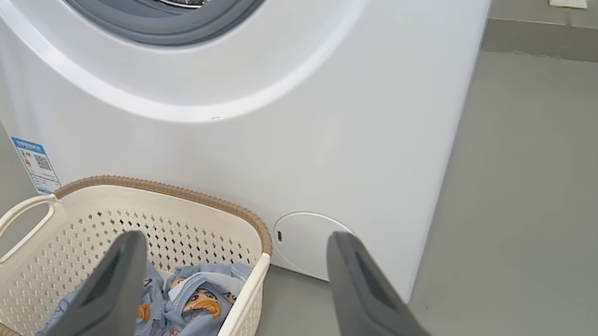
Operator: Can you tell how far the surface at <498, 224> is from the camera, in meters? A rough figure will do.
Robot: About 0.64 meters.
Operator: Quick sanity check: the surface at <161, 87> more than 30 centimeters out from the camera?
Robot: yes
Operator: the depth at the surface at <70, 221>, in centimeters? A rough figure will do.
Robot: 51 centimeters, roughly.
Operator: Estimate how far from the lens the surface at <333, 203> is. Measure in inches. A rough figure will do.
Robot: Roughly 18 inches.
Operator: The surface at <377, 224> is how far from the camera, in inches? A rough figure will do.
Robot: Its depth is about 18 inches.
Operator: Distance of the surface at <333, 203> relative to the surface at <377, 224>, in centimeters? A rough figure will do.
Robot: They're about 4 centimeters apart.
